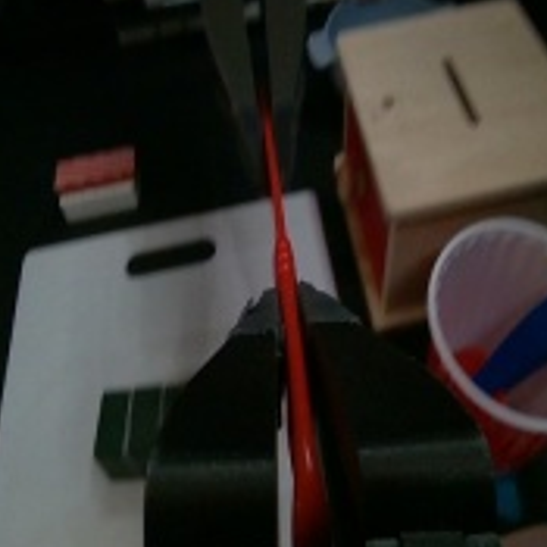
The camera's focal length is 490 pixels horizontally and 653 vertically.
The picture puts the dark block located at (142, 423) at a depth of 341 mm.
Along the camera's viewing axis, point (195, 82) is 592 mm out.
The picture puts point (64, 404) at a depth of 392 mm.
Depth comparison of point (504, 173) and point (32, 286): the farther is point (32, 286).
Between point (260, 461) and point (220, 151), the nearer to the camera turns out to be point (260, 461).
